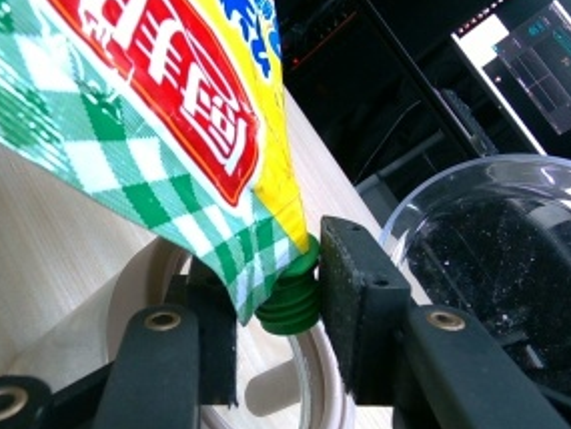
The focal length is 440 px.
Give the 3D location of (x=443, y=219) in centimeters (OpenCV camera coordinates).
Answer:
(5.7, 0.2, 16.4)

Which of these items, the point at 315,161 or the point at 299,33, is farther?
the point at 299,33

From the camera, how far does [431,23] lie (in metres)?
1.62

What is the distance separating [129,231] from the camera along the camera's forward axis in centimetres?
23.0

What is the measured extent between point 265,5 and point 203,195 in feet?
0.14

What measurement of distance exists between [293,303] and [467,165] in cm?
9.1

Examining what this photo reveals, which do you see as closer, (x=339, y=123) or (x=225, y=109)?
(x=225, y=109)

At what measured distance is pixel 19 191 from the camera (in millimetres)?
189

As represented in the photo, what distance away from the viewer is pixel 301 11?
1858mm

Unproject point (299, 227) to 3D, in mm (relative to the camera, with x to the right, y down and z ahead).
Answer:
(3, 3, 89)

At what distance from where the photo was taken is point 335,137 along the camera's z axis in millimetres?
1966

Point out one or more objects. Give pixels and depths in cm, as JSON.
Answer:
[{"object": "dish", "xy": [539, 263], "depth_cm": 15.1}, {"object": "green cap", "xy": [291, 295], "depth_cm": 9.3}]

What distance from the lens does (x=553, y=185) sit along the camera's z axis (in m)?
0.15

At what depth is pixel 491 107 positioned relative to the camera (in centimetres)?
161.9

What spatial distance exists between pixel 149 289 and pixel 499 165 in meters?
0.12

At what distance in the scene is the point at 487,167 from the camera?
15.2 centimetres

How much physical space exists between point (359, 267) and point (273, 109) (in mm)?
37

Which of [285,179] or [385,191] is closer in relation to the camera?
[285,179]
